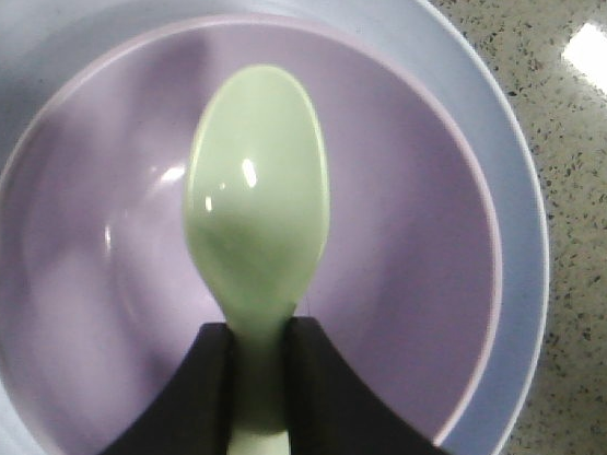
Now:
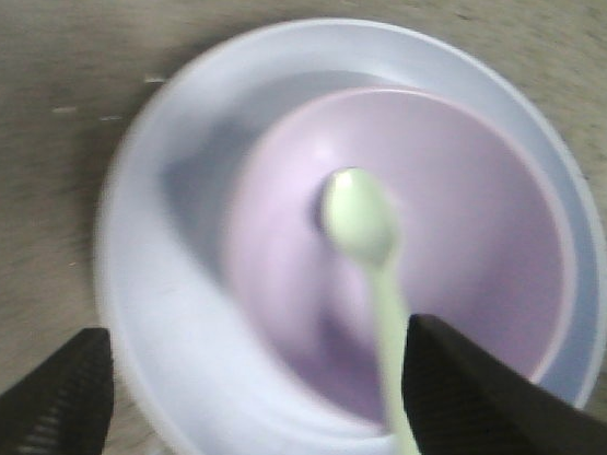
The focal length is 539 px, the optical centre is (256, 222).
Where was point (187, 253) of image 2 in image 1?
hidden
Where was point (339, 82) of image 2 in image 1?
[186, 5]
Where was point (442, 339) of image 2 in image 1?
on the gripper
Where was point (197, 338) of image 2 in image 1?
hidden
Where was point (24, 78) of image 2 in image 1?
out of view
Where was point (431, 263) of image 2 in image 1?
[341, 234]
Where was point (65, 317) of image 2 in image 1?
out of view
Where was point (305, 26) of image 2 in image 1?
out of view
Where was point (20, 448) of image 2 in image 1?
on the gripper
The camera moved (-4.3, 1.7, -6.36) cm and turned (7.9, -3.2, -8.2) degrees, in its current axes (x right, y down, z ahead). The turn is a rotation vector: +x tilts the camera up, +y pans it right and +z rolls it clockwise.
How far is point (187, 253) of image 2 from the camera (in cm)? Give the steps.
Same point in image 1: hidden, so can't triangulate
Depth ~ 24.5 cm
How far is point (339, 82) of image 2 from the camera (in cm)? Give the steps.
Same point in image 1: (186, 5)
Lens distortion: small
Without the rotation = (186, 5) rotated by (-7.9, 3.2, 8.2) degrees = (244, 83)
Shift in x = 244 - 339 = -95 px
Pixels from centre = 244 - 256 = -12 px
Depth = (focal length * move right - pixels from centre * move ahead) / shift = (539 * (-4.3) - (-12) * (-6.36)) / (-95) = (-2317.7 - 76.32) / (-95) = -2394.02 / (-95) = 25.2 cm
